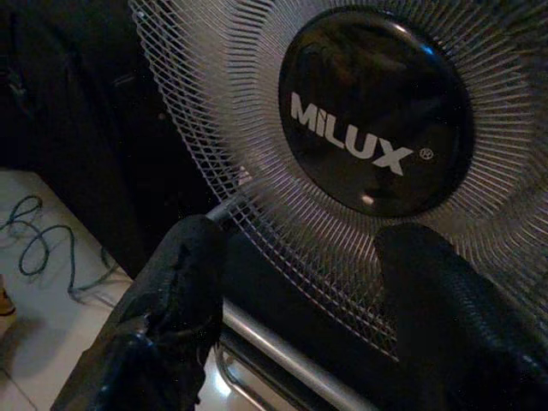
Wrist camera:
### What is the true 3D distance from the black MILUX hub @ (377, 110) to the spot at (457, 326)? Roughly is fine. Don't use digits.
Ninety-five millimetres

### From where this photo was taken, how far away is the black MILUX hub @ (377, 110)? Roughly is fine. Don't use digits.
One hundred thirty-seven millimetres

### How much depth separates the spot at (522, 237) from the spot at (282, 135)? Roughly is fine. Don't use digits.
Eighty-one millimetres

### The spot at (528, 96) is how far from the camera? Roughly is fine. Don't use digits.
One hundred nine millimetres

